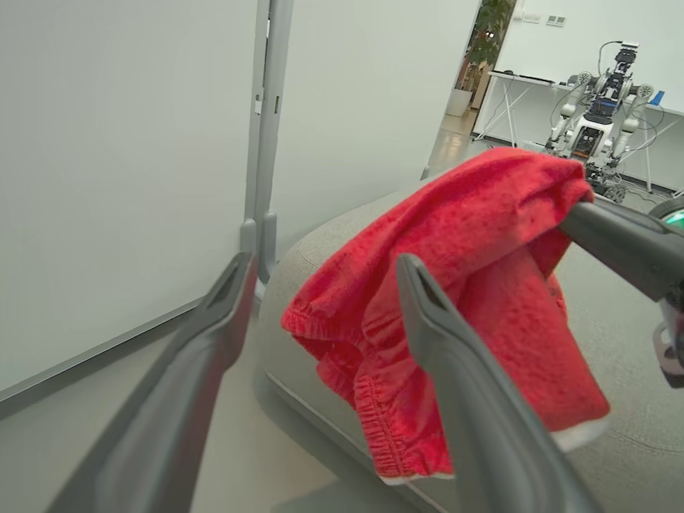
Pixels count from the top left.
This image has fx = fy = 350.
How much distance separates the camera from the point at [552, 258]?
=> Roughly 170 mm
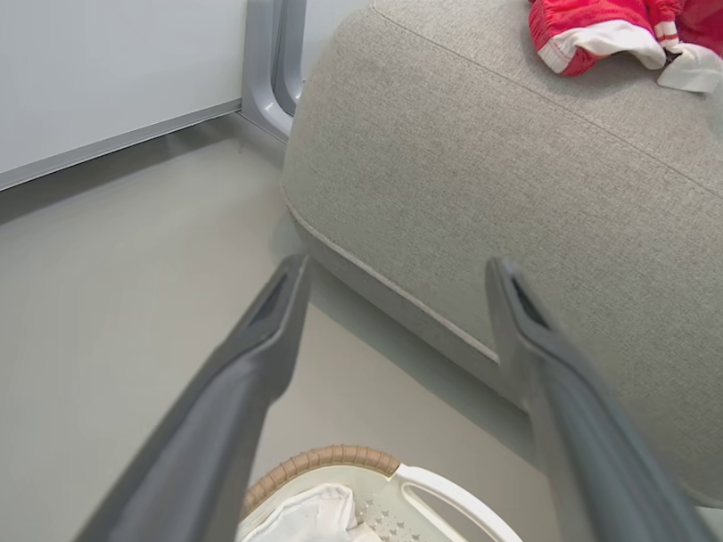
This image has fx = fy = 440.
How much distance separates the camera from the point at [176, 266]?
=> Roughly 509 mm
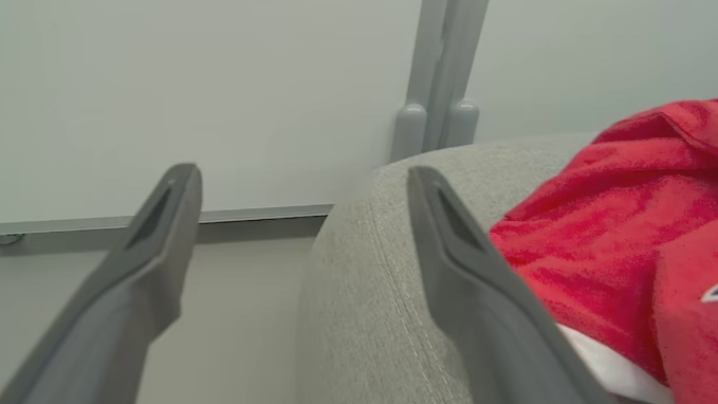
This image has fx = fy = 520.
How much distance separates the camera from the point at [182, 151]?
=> Roughly 619 mm
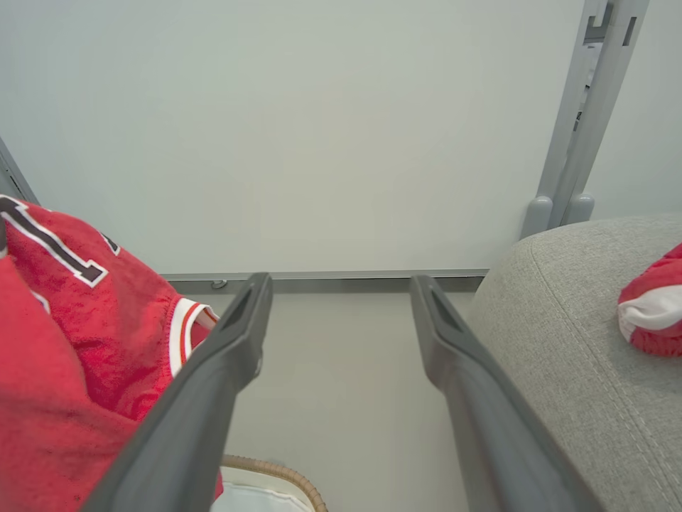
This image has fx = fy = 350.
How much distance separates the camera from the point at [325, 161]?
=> Roughly 583 mm
